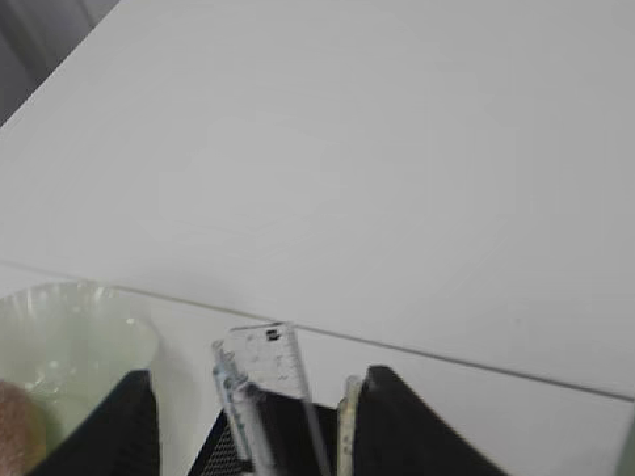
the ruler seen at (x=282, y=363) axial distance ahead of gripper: 5 inches
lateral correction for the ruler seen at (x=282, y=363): Right
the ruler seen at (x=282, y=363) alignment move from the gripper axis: Right: 1 inch / down: 3 inches
